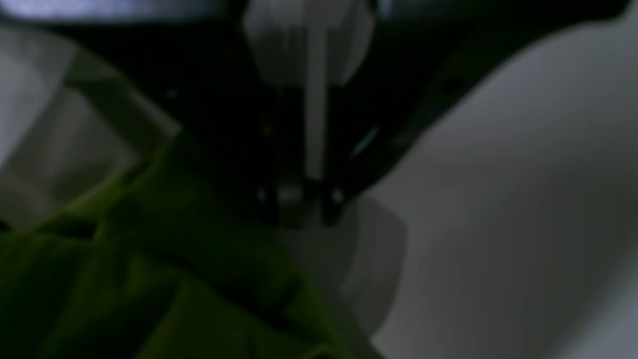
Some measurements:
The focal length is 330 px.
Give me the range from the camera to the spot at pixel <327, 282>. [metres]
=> Approx. 0.112 m
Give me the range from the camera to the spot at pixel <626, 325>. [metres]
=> Approx. 0.103 m
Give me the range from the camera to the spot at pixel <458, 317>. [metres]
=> Approx. 0.110 m
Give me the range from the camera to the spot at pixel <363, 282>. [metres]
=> Approx. 0.113 m
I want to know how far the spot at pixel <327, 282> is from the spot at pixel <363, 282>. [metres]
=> Approx. 0.012 m
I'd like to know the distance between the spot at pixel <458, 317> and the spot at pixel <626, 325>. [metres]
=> Approx. 0.046 m
